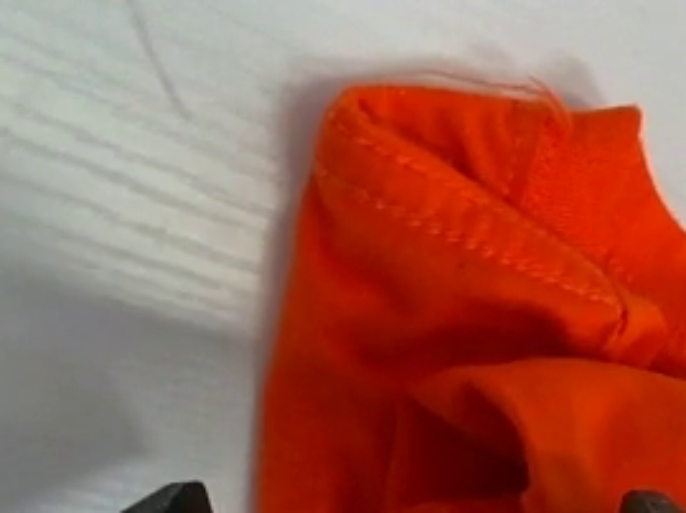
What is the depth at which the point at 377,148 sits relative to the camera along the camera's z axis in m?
0.164

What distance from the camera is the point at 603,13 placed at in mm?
198

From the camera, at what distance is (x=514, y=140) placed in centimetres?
18.0

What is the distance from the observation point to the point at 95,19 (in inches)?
5.96

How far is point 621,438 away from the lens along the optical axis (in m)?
0.156

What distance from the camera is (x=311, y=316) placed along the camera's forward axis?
0.169m

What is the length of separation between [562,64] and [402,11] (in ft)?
0.123

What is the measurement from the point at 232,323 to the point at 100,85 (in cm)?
4.2

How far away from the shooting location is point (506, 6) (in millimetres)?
187

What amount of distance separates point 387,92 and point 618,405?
0.064 meters

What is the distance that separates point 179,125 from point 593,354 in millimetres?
84

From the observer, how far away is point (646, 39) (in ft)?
0.674

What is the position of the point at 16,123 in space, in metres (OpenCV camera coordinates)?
(-0.045, -0.018, 0.148)

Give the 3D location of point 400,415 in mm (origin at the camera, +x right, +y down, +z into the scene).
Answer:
(10, 27, 171)

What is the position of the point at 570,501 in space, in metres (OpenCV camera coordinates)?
(0.034, 0.037, 0.146)

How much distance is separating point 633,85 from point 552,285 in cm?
5.4

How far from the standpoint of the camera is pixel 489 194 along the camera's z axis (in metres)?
0.172
